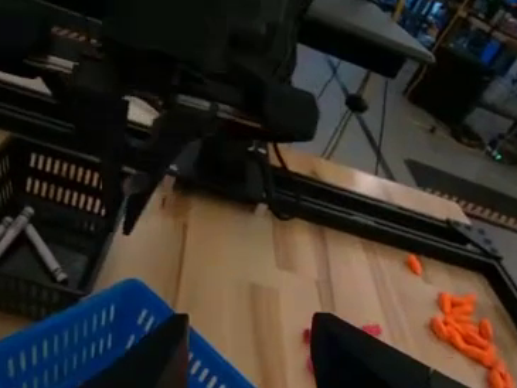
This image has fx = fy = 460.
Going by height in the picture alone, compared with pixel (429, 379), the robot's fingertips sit higher.
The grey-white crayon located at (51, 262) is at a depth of 14.0 in.
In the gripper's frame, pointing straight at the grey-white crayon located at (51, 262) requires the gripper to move down.
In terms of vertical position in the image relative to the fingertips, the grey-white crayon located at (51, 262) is further up.
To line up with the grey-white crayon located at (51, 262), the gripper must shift left.
